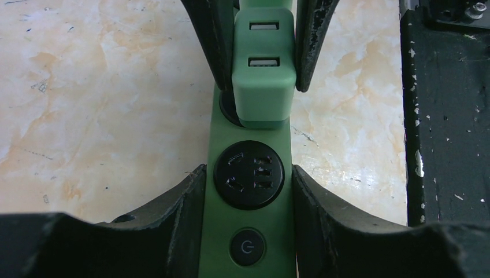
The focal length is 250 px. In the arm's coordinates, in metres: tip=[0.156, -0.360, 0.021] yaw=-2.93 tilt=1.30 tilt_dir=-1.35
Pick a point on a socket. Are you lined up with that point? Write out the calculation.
Socket: at (249, 167)
Spot straight below the gripper: (249, 171)
Offset right in the image ≈ 0.001 m
Offset up in the image ≈ -0.005 m
Image right, in the arm's axes = (cos(yaw), sin(yaw)) = (cos(-2.93), sin(-2.93)) = (-0.978, -0.210)
Image up, in the arm's axes = (-sin(yaw), cos(yaw)) = (0.210, -0.978)
Move = offset right · image right + offset up · image up = 0.001 · (-0.978, -0.210) + (-0.005) · (0.210, -0.978) = (-0.002, 0.005) m
Target = tip + move = (0.156, -0.360) + (-0.002, 0.005) = (0.154, -0.355) m
Length of the move = √((-0.002)² + 0.005²) = 0.005 m
Lined up (within 0.02 m)? 0.005 < 0.02, so yes
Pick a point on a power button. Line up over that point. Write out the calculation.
Power button: at (247, 242)
Spot straight below the gripper: (249, 171)
Offset right in the image ≈ 0.000 m
Offset up in the image ≈ -0.041 m
Image right, in the arm's axes = (cos(yaw), sin(yaw)) = (cos(-2.93), sin(-2.93)) = (-0.978, -0.210)
Image up, in the arm's axes = (-sin(yaw), cos(yaw)) = (0.210, -0.978)
Move = offset right · image right + offset up · image up = 0.000 · (-0.978, -0.210) + (-0.041) · (0.210, -0.978) = (-0.009, 0.040) m
Target = tip + move = (0.156, -0.360) + (-0.009, 0.040) = (0.147, -0.320) m
Length of the move = √((-0.009)² + 0.040²) = 0.041 m
Lined up already (within 0.02 m)? 0.041 ≥ 0.02, so no
